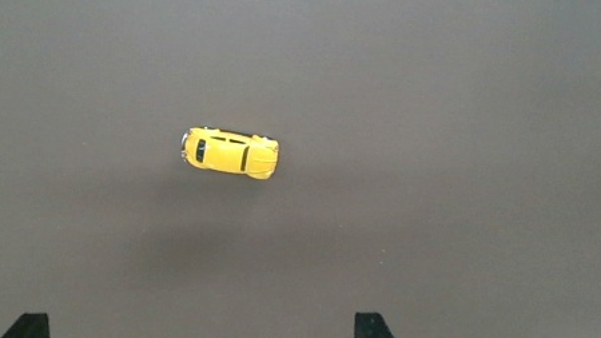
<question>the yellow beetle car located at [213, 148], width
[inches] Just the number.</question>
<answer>1.9</answer>
